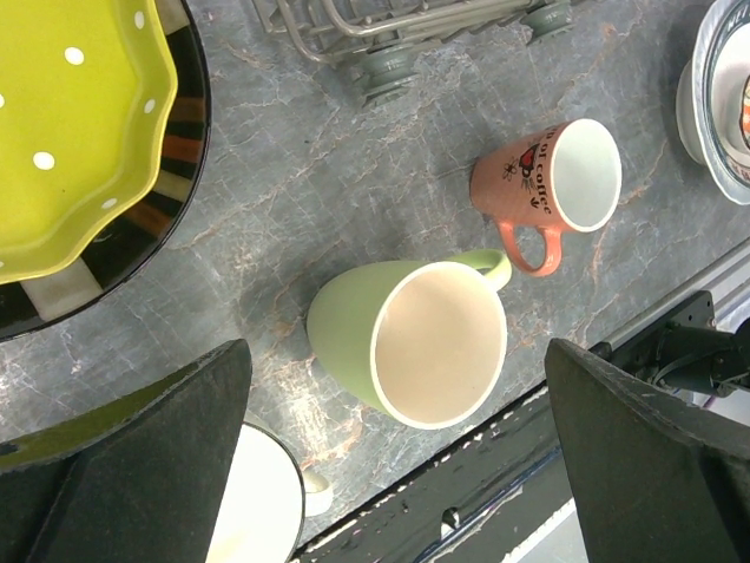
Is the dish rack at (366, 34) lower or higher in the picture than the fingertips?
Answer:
higher
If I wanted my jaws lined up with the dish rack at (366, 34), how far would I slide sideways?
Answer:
left by 1.3 centimetres
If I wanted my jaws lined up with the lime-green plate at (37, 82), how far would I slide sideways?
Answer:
left by 15.2 centimetres
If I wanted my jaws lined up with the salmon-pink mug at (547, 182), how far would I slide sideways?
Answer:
right by 8.7 centimetres
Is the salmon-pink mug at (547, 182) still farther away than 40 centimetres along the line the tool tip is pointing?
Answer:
no
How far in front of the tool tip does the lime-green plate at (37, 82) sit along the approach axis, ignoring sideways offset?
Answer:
12.1 centimetres
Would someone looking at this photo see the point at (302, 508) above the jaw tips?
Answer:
no
